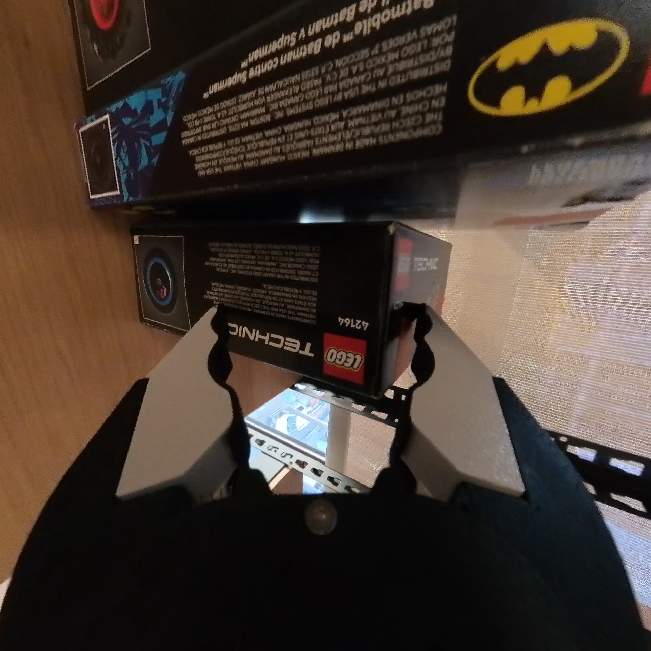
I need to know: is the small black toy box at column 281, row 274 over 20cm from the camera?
no
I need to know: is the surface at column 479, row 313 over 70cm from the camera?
no
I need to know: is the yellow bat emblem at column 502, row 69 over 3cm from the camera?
yes
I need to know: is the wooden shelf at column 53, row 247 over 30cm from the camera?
no
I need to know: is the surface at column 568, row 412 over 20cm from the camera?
yes
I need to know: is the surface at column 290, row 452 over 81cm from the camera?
no
